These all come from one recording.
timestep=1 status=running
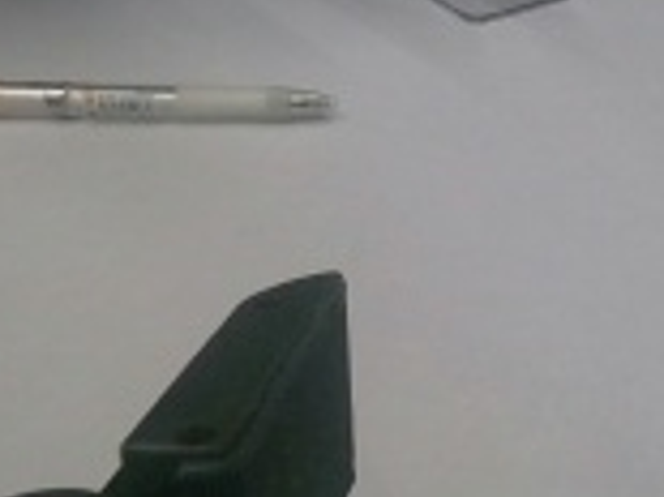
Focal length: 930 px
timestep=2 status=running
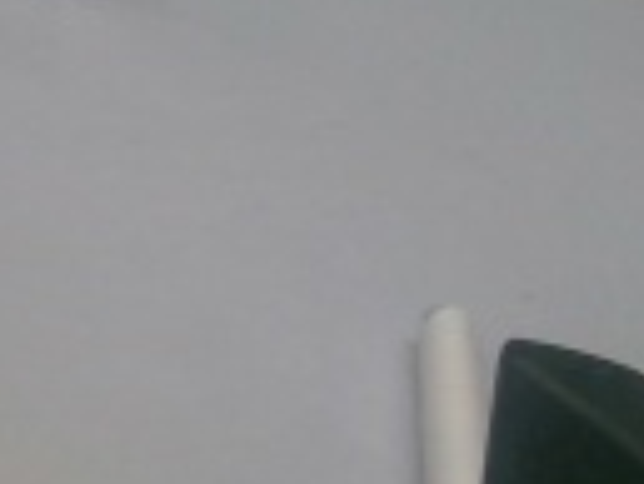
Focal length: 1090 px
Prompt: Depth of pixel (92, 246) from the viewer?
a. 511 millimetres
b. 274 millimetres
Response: b

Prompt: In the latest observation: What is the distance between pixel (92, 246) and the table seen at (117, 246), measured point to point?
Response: 6 millimetres

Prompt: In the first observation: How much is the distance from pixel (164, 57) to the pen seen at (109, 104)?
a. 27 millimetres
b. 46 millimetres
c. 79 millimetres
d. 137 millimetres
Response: b

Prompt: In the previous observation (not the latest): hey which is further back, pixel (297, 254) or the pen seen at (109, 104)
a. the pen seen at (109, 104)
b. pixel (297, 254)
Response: a

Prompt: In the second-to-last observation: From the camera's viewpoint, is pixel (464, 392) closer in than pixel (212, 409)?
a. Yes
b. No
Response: b

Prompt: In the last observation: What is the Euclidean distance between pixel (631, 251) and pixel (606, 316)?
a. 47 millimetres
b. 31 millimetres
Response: b

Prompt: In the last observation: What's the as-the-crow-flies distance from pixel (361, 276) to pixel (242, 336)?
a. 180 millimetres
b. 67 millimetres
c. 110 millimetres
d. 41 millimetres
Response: d

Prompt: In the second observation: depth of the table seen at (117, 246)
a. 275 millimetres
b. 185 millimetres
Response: a

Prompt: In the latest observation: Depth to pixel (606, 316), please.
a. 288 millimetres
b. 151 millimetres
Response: a

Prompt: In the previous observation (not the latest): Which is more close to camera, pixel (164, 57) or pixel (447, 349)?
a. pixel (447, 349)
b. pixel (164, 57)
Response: a

